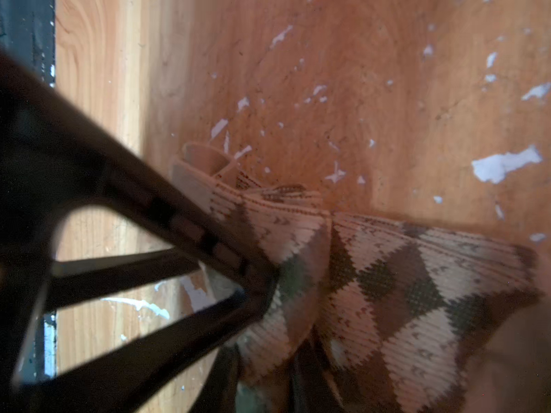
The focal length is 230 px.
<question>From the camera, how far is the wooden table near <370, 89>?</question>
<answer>9.6 centimeters</answer>
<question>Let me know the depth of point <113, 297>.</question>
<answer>13.7 centimeters</answer>
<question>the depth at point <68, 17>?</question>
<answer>12.8 centimeters</answer>
